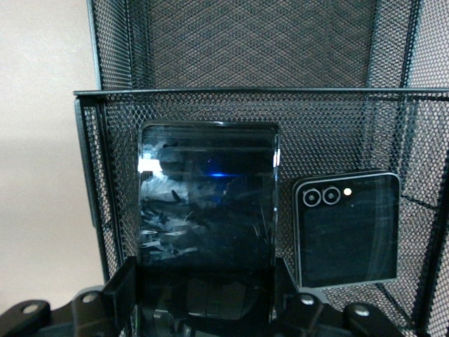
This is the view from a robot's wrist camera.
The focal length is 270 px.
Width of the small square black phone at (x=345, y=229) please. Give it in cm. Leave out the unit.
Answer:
7.3
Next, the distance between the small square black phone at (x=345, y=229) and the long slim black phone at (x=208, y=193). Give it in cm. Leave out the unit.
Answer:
10.5
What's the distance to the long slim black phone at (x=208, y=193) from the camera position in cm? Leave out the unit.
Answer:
13.9
